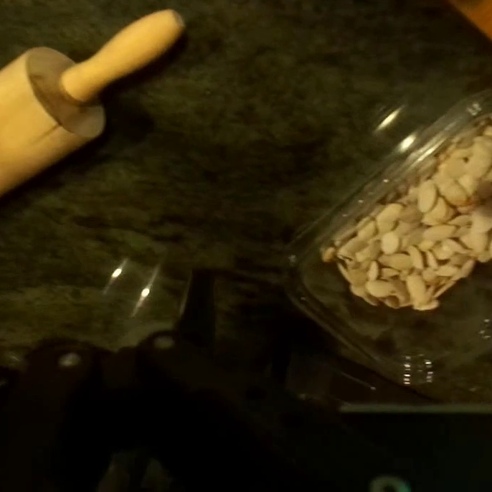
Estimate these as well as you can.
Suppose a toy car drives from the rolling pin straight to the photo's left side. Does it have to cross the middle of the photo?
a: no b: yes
a: no
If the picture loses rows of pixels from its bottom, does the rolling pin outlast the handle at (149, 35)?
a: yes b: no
b: no
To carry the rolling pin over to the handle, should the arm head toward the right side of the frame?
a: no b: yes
b: yes
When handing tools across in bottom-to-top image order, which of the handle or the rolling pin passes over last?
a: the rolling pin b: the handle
b: the handle
